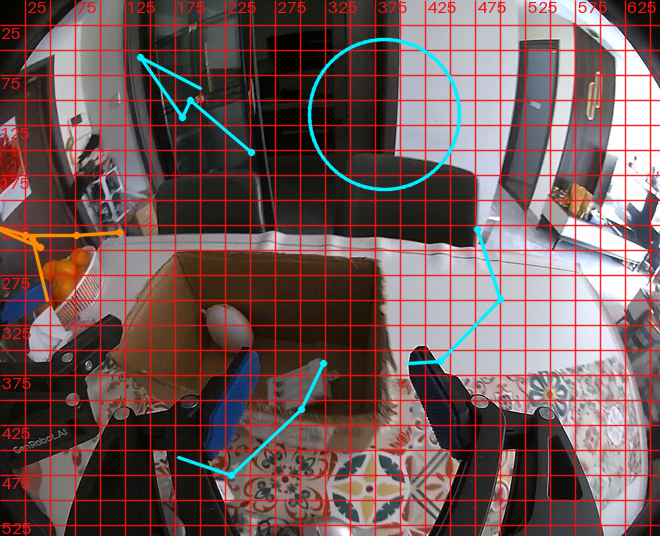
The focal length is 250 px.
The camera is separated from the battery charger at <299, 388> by 267 mm.
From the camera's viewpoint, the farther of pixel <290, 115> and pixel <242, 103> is pixel <290, 115>.
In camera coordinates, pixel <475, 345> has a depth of 328 mm.
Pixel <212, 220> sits 580 mm from the camera.
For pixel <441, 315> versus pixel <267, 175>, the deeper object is pixel <267, 175>.
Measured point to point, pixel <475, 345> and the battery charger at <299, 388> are 257 mm apart.
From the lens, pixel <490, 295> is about 394 mm away.
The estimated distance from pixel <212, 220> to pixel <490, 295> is 641 mm.
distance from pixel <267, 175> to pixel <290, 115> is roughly 1800 mm
